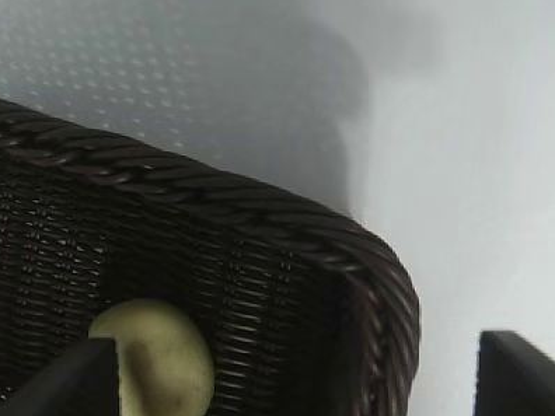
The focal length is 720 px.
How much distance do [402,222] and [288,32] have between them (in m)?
0.099

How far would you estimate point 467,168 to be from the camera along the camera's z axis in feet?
1.007

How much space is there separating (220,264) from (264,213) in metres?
0.111

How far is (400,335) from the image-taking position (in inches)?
8.52

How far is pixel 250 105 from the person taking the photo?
329 millimetres

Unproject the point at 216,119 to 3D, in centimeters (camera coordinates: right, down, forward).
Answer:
(-2.8, -4.1, 33.3)

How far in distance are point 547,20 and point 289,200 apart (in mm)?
147

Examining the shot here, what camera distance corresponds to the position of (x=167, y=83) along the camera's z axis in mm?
338

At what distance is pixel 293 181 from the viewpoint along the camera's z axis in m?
0.326

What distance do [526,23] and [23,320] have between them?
0.273 m

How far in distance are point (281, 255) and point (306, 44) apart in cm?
9.6

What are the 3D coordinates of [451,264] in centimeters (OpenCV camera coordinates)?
(7.5, 2.4, 31.0)

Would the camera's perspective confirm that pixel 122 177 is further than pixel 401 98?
No

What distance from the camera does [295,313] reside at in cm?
32.7

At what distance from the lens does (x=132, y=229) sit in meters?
0.343

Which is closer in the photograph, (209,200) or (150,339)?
(209,200)

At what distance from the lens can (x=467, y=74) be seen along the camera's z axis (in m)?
0.305

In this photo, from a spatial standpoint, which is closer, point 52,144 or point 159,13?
point 52,144

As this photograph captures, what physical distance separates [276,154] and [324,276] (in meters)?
0.059

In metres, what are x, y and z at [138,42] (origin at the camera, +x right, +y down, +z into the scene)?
(-0.066, -0.078, 0.341)

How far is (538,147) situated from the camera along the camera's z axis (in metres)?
0.299
